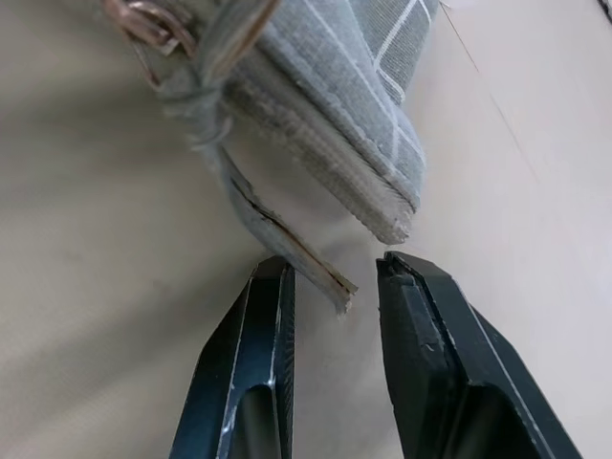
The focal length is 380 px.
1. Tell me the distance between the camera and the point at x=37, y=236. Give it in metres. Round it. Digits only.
0.08
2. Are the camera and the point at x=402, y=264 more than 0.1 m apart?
no
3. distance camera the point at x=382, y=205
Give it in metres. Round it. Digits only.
0.09
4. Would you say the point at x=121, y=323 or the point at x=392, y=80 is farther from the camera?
point at x=392, y=80
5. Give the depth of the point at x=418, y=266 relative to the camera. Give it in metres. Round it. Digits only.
0.08
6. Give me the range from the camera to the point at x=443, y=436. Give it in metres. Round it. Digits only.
0.06
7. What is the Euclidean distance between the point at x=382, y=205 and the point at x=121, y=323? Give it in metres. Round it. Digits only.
0.06
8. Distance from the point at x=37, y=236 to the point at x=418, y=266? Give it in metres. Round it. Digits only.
0.08
